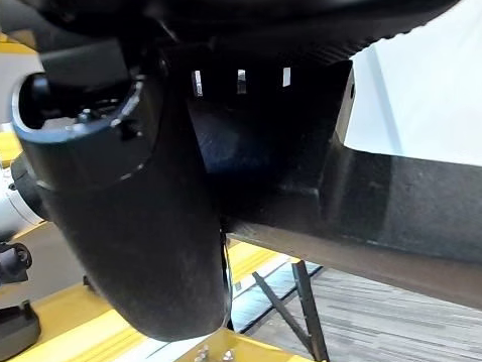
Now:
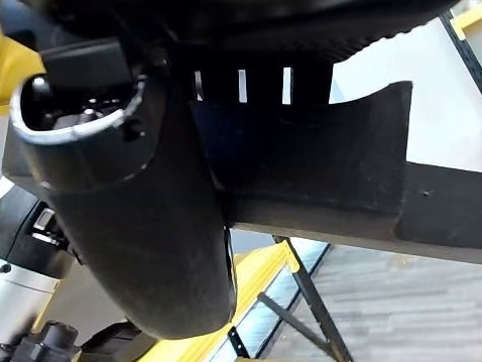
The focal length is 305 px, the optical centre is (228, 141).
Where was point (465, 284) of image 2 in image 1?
[465, 326]
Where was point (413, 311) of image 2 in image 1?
[404, 336]
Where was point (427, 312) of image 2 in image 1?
[417, 340]
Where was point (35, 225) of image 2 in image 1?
hidden
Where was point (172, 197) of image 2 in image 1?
on the gripper
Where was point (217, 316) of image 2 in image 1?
on the gripper
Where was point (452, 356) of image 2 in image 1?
out of view
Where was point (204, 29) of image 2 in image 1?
on the gripper
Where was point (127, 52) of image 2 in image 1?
on the gripper
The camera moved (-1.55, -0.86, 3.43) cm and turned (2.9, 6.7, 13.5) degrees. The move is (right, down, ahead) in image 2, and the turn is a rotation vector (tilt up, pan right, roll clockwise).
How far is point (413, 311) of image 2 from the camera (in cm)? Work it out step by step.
In image 1: (404, 336)
Lens distortion: small
Corrected for the turn = (404, 336) rotated by (-2.9, -6.7, -13.5) degrees = (404, 303)
Parallax in x = 404 - 413 = -9 px, too small to triangulate
Depth ≈ 115.0 cm
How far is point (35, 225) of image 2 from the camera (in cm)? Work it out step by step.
In image 1: hidden, so can't triangulate
Depth ≈ 18.7 cm
